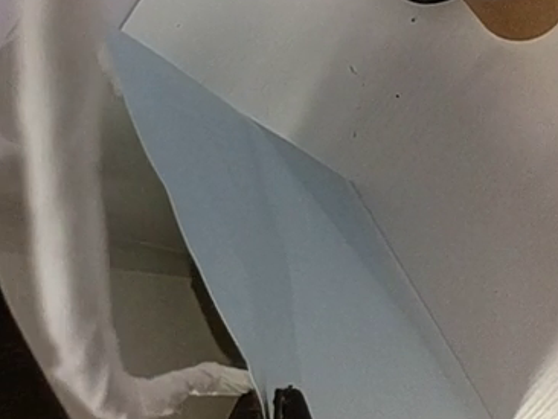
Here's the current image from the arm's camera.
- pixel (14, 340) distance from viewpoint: 8.1 centimeters
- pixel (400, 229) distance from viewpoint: 35.0 centimeters
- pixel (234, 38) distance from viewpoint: 47.4 centimeters
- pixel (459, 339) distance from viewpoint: 31.2 centimeters
